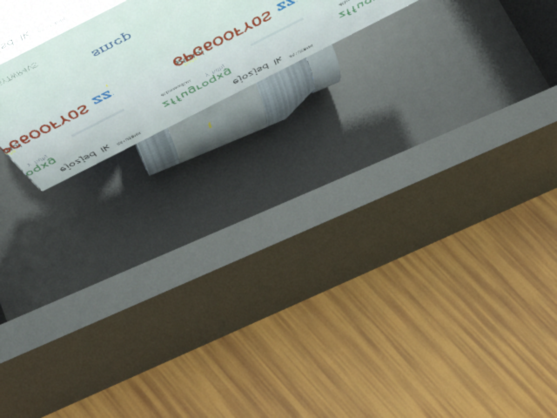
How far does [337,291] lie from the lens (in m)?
0.431

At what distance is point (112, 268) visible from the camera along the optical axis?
0.431m

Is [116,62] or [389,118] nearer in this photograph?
[116,62]

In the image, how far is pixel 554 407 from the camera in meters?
0.417

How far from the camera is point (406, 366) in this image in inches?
16.60

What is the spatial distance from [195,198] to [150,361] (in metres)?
0.080

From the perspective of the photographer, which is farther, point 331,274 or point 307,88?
point 307,88

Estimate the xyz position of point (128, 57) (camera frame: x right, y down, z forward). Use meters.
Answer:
(-0.052, -0.053, 0.331)

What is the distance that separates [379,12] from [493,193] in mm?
90

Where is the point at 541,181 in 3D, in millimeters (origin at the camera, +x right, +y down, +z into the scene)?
(115, -12, 416)

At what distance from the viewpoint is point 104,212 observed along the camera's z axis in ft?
1.440

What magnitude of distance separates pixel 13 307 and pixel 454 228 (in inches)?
7.92

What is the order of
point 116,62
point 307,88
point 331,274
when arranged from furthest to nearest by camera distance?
point 307,88 → point 331,274 → point 116,62

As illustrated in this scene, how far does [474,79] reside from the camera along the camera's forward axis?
1.509 ft

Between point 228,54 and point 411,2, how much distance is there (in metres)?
0.075

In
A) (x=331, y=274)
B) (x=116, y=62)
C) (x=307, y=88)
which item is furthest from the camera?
(x=307, y=88)

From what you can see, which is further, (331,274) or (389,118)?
(389,118)

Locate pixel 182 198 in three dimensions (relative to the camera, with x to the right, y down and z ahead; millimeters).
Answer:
(-45, -5, 441)

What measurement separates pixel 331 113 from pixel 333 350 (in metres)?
0.113

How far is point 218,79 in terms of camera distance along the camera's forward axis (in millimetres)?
359

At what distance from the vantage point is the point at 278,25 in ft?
1.144

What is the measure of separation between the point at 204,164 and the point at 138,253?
52 millimetres

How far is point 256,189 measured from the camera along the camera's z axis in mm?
443
